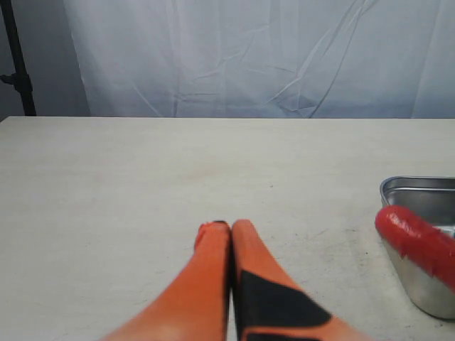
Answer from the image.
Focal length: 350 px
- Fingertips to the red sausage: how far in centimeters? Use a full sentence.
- The red sausage lies roughly 24.5 centimetres from the fingertips.
